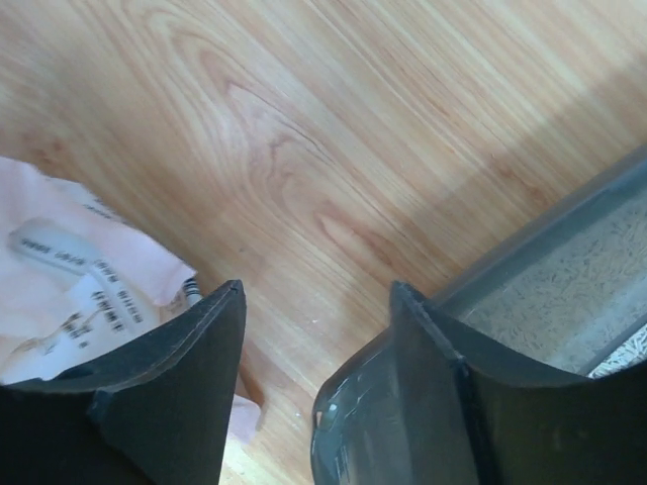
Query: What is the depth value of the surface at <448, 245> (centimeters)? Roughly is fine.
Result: I'd estimate 23 cm.
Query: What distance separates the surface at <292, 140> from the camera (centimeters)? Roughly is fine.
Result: The surface at <292, 140> sits about 23 cm away.
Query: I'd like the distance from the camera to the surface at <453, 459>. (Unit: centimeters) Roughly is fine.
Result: I'd estimate 8 cm.
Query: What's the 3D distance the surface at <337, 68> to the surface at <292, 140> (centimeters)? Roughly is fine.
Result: Roughly 4 cm in a straight line.
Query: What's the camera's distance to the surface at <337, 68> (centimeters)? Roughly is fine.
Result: 22 cm, roughly.
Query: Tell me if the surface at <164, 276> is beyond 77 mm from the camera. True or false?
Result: True.
